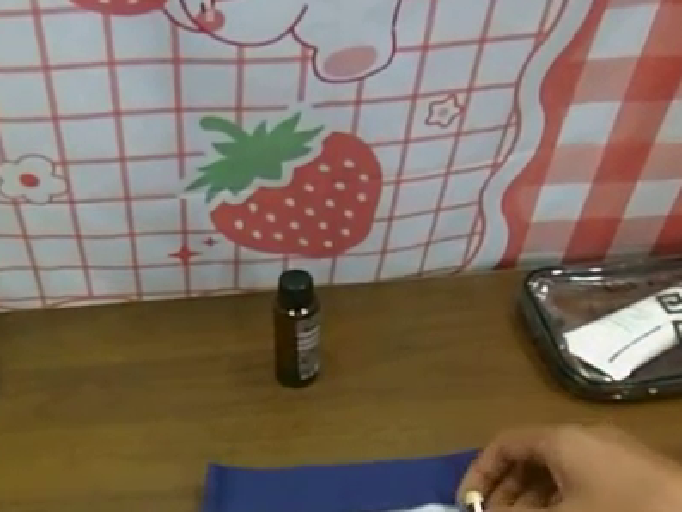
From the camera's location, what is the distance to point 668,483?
0.407 meters

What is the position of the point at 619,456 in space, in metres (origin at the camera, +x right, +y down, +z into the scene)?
(0.135, 0.110, 0.423)

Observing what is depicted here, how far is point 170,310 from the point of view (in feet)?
2.268

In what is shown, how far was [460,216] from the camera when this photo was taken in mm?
691

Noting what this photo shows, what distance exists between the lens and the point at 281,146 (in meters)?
0.580

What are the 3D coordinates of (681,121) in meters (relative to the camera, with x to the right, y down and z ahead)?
(0.252, -0.110, 0.679)

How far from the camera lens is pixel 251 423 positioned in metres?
0.577

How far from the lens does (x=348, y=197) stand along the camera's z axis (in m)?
0.631

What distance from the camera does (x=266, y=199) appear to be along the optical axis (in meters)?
0.615

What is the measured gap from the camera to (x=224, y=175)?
591 mm

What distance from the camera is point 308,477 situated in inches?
20.38

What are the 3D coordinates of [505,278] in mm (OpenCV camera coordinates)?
(137, 23, 738)

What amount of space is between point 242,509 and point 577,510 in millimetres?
199
